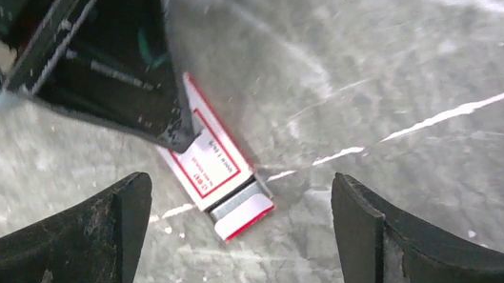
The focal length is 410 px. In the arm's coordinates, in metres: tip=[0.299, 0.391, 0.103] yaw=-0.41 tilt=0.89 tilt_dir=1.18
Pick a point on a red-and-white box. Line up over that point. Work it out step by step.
Red-and-white box: at (213, 171)
Spot straight below the gripper: (251, 167)
Error right in the picture ≈ -0.020 m
Error up in the picture ≈ -0.001 m
Picture right, in the arm's axes = (cos(yaw), sin(yaw)) = (cos(-0.41), sin(-0.41)) = (0.917, -0.399)
Picture up, in the arm's axes = (-sin(yaw), cos(yaw)) = (0.399, 0.917)
Move = error right × picture right + error up × picture up = -0.020 × (0.917, -0.399) + (-0.001) × (0.399, 0.917) = (-0.019, 0.007) m
Goal = tip + move = (0.299, 0.391) + (-0.019, 0.007) = (0.280, 0.398) m
Distance to move = √((-0.019)² + 0.007²) = 0.02025 m
Lined up before the move (within 0.02 m)? 0.02025 ≥ 0.02, so no
